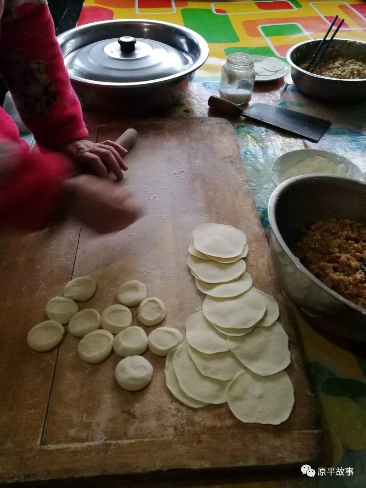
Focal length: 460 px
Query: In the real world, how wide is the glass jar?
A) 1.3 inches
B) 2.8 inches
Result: B) 2.8 inches
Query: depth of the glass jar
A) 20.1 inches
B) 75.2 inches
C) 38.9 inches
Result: C) 38.9 inches
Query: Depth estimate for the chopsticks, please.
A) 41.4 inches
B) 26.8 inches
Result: A) 41.4 inches
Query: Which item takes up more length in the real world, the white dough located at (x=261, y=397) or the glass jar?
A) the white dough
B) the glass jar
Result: B) the glass jar
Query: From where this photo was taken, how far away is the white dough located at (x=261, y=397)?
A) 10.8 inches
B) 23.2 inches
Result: B) 23.2 inches
